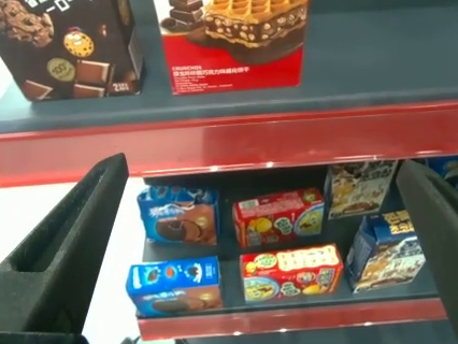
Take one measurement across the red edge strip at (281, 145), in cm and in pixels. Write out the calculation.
True size ≈ 3.5 cm
Opposite edges: (279, 114), (283, 165)
Apparent size = √((283 − 279)² + (165 − 114)²) = 51 px
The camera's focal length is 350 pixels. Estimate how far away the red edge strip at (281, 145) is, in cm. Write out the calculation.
Depth = focal length × true size ÷ apparent size = 350 × 3.5 ÷ 51 = 24.0 cm
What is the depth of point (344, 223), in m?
0.586
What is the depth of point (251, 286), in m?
0.476
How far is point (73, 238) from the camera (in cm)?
8.7
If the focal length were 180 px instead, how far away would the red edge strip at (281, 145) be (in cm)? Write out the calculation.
Depth = focal length × true size ÷ apparent size = 180 × 3.5 ÷ 51 = 12.4 cm
